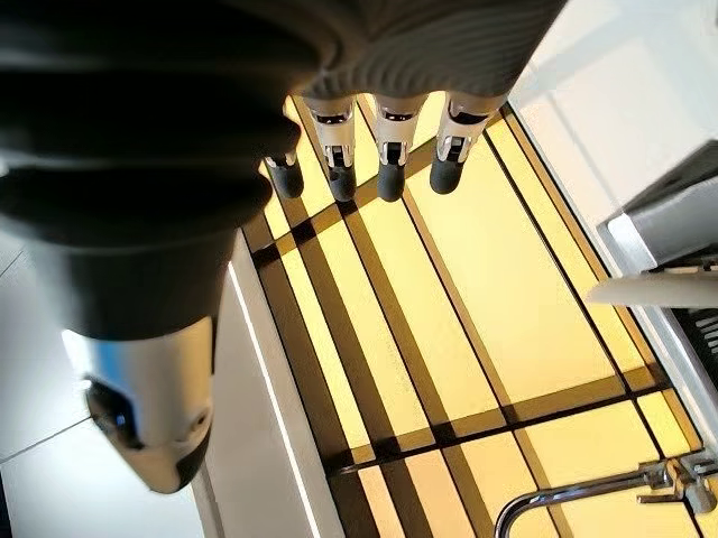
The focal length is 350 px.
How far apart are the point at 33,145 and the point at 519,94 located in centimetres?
86.2

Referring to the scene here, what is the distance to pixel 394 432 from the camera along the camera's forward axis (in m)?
0.851

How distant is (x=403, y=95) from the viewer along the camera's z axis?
0.317 ft

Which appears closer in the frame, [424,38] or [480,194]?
[424,38]

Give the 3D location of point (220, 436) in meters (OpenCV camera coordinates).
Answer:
(-0.227, 0.284, 0.666)

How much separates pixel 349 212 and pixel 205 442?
883mm

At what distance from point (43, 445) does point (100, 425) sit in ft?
3.415

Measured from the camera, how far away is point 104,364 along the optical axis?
6.5 cm

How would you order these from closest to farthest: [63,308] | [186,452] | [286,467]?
[63,308] < [186,452] < [286,467]

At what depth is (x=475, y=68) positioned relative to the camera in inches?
3.35

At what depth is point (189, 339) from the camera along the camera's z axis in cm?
7.0

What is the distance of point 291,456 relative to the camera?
0.735m

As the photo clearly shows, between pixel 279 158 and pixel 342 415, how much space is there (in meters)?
0.863

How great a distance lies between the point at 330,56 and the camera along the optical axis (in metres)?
0.068

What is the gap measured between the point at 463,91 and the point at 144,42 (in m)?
0.079

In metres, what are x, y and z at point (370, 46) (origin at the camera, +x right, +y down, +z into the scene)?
(0.006, -0.048, 0.073)

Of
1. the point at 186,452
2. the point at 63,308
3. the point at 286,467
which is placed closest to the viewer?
the point at 63,308

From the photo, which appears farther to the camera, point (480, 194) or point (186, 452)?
point (480, 194)

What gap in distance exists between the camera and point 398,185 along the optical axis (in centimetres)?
21.1

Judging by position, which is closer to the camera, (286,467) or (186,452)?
(186,452)

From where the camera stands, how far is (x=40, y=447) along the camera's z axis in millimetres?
822

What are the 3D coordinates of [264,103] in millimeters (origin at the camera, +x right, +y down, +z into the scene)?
(-14, -32, 63)

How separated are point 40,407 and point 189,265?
1059 millimetres
